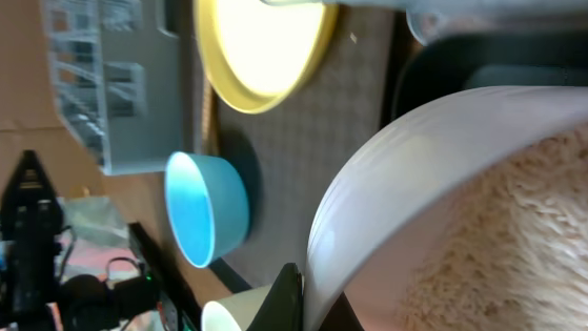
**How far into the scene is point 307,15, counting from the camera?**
24 centimeters

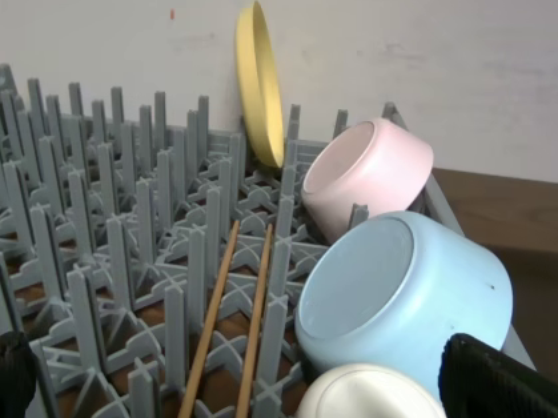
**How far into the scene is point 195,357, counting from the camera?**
27 centimeters

